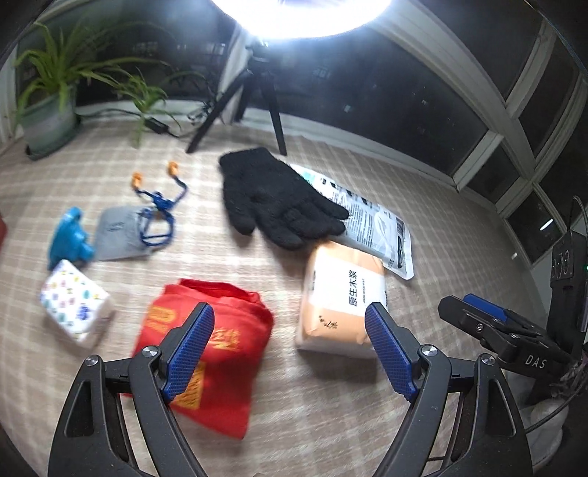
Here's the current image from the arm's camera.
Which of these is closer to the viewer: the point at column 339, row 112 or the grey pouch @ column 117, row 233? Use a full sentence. Of the point at column 339, row 112 and the grey pouch @ column 117, row 233, the lower depth value goes to the grey pouch @ column 117, row 233.
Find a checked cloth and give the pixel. column 294, row 421
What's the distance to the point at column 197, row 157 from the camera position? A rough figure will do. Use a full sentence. Along the camera's viewing axis, the point at column 197, row 157 is 12 inches out.
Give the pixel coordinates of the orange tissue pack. column 340, row 304
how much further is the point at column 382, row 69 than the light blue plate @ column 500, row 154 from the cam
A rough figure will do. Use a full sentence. I don't see the light blue plate anywhere in the frame.
